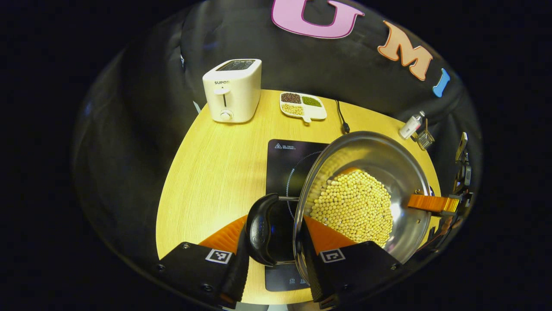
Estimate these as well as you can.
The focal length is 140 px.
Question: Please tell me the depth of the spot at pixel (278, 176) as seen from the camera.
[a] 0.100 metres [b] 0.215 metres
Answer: [b] 0.215 metres

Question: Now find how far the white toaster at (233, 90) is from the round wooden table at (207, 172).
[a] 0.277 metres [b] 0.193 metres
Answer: [b] 0.193 metres

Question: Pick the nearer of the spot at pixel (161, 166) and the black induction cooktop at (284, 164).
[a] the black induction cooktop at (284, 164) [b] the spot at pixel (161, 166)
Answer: [a] the black induction cooktop at (284, 164)

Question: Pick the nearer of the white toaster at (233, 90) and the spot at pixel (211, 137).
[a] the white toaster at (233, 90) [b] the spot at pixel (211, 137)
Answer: [a] the white toaster at (233, 90)

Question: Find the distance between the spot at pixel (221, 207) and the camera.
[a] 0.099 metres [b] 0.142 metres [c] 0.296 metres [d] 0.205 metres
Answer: [d] 0.205 metres

